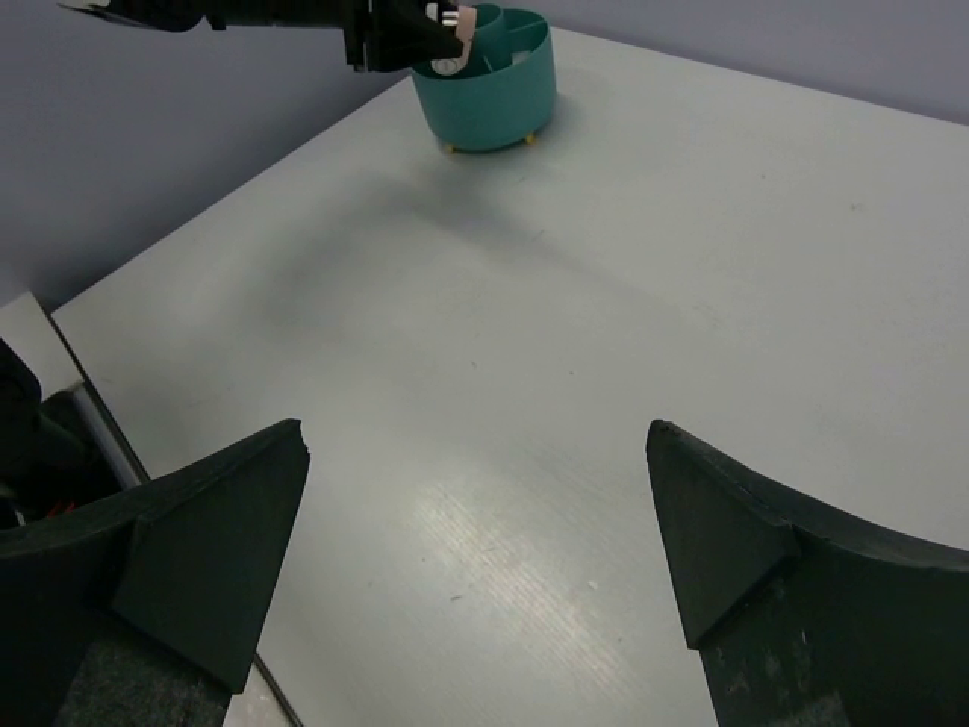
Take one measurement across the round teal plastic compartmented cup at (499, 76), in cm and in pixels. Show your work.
True size ≈ 13.8 cm
Edge pixels: (416, 84), (553, 71)
Size in the image = √((553 - 416)² + (84 - 71)²) = 138 px
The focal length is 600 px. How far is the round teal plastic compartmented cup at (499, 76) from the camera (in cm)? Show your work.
Depth = focal length · true size / size in the image = 600 · 13.8 / 138 = 60.0 cm
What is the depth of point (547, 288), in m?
0.50
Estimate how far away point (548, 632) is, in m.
0.34
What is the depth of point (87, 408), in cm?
52.6
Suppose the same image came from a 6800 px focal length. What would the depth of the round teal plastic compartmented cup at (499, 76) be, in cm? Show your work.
Depth = focal length · true size / size in the image = 6800 · 13.8 / 138 = 680.0 cm
